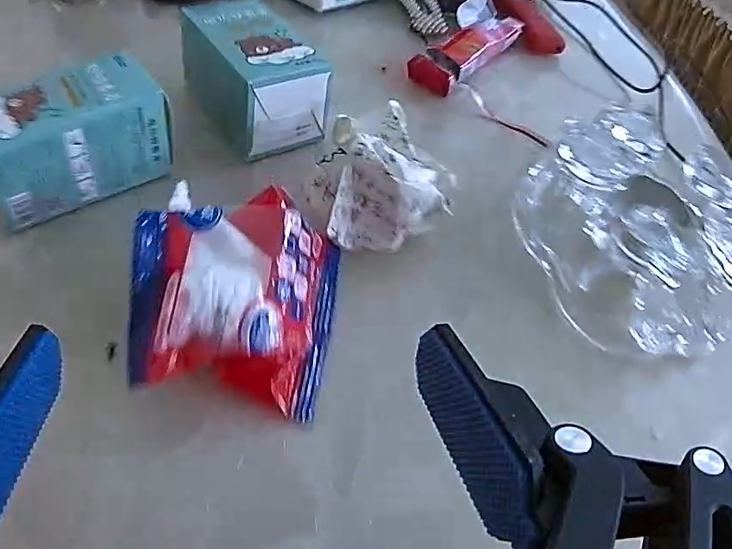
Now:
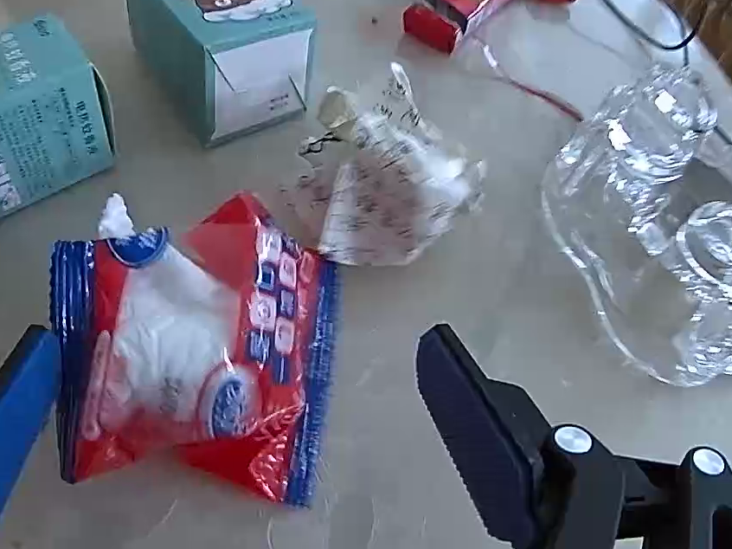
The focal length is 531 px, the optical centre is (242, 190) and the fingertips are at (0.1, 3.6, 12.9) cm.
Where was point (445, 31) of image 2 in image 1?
[441, 78]
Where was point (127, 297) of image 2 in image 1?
[191, 250]
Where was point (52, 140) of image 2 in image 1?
[127, 147]
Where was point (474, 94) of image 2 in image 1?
[464, 130]
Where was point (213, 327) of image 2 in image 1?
[251, 275]
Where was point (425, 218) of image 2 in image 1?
[405, 211]
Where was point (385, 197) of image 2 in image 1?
[376, 194]
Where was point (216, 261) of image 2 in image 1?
[255, 231]
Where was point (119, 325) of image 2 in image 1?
[186, 269]
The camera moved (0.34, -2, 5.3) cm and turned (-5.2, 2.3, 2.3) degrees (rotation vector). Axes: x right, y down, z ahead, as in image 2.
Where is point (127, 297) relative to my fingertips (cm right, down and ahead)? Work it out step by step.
Same point in image 1: (191, 250)
Lens distortion: small
Without the rotation = (191, 250) rotated by (5.2, -2.3, -2.3) degrees = (171, 204)
Disparity in y = 204 − 297 = -93 px
Pixels from centre = 204 − 190 = 14 px
Depth = (focal length × move down − pixels from centre × move ahead) / disparity = (531 × (-2) − 14 × 5.3) / (-93) = (-1062 − 74.2) / (-93) = -1136.2 / (-93) = 12.2 cm
Right of the camera = (x − centre x) × depth / focal length = (127 − 242) × 12.2 / 531 = -2.6 cm
Down from the camera = (y − centre y) × depth / focal length = (297 − 190) × 12.2 / 531 = 2.5 cm
From the fingertips = (right, down, depth) − fingertips = (-2.6, 2.5, 12.2) − (0.1, 3.6, 12.9) = (-2.7, -1.1, -0.7) cm
Would closing now pinch that exact spot? maybe
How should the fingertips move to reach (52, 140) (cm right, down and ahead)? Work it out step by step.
Same point in image 1: (127, 147)
Lens distortion: too large to triangulate
Depth ≈ 17.0 cm
Right of the camera ≈ -6.4 cm
Down from the camera ≈ -1.7 cm
From the fingertips = (right, down, depth) − fingertips = (-6.4, -1.7, 17.0) − (0.1, 3.6, 12.9) = (-6.5, -5.3, 4.1) cm
Would closing now pinch that exact spot? no
